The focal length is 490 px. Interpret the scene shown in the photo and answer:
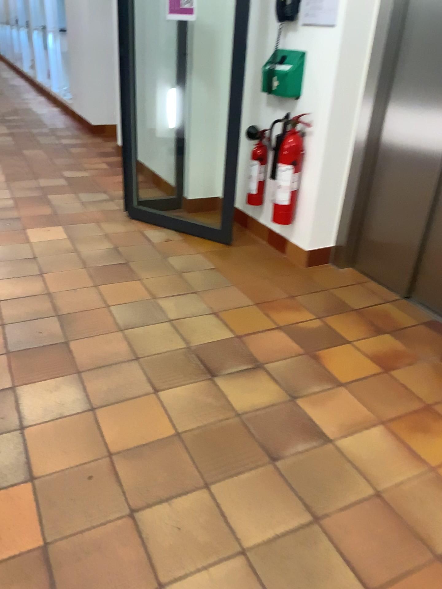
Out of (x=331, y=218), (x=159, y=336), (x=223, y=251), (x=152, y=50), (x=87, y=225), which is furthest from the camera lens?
(x=152, y=50)

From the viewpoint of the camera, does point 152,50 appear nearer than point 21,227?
No

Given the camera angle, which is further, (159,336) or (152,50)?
(152,50)

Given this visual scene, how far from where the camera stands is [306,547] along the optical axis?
4.63 ft

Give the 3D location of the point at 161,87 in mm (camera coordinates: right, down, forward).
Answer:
(-510, -1738, 4238)

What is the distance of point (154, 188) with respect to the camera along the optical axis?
13.8ft

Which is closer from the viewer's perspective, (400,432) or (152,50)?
(400,432)

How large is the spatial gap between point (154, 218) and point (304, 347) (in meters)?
1.83

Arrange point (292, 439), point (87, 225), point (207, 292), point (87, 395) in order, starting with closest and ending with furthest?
point (292, 439)
point (87, 395)
point (207, 292)
point (87, 225)

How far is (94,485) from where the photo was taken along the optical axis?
1566 millimetres

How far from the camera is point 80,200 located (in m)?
4.04

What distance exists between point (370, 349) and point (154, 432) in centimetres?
114

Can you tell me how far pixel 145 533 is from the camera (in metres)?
1.42

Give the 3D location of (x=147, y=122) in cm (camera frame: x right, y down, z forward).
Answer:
(-68, -156, 458)

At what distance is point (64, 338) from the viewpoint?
2.29m

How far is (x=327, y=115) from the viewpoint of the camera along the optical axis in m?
2.79

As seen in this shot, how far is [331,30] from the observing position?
262cm

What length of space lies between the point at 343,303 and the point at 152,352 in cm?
114

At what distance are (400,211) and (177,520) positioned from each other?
6.86 ft

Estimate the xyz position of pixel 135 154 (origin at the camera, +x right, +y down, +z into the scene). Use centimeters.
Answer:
(-82, -130, 474)

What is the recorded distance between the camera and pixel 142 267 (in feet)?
9.89

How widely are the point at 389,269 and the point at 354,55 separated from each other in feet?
3.99

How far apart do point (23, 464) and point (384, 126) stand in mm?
2450
